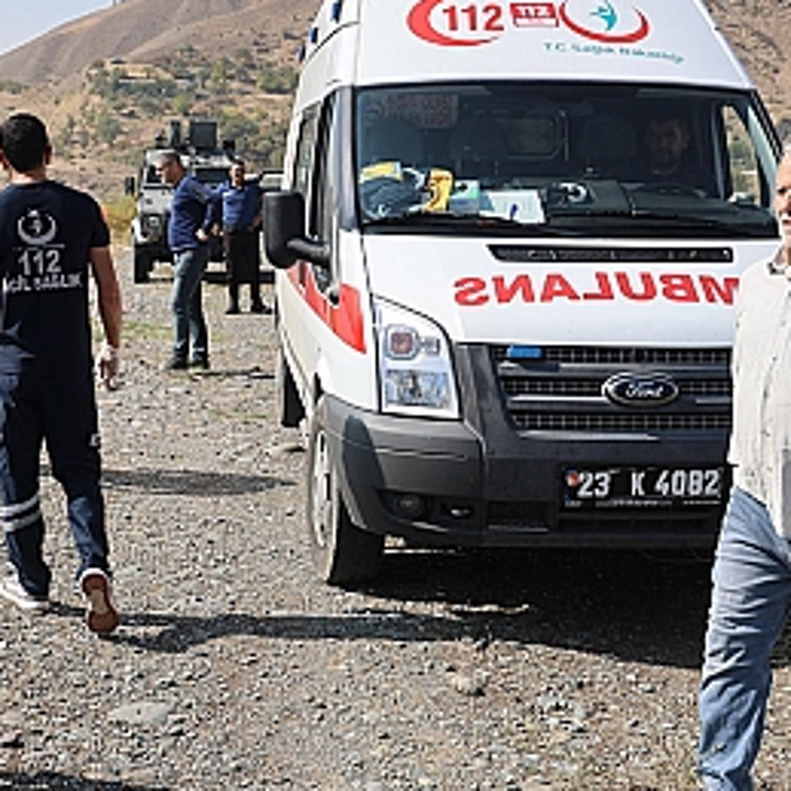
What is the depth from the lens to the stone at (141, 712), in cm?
563.3
